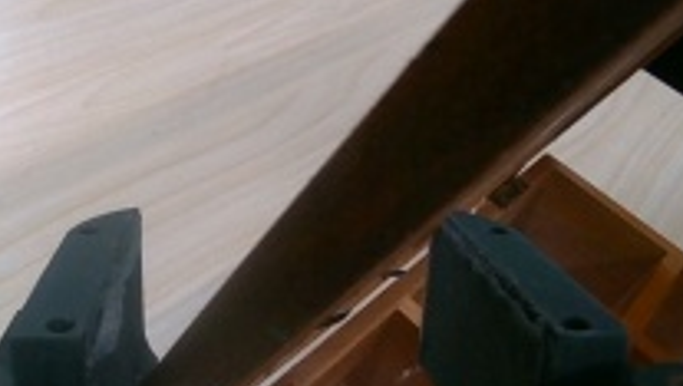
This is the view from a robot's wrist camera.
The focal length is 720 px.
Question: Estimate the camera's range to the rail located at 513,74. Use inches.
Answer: 2.0 inches.

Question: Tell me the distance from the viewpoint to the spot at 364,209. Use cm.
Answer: 6.2 centimetres.

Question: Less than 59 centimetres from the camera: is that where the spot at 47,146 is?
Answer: Yes.

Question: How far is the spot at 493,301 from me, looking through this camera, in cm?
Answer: 8.4 centimetres.

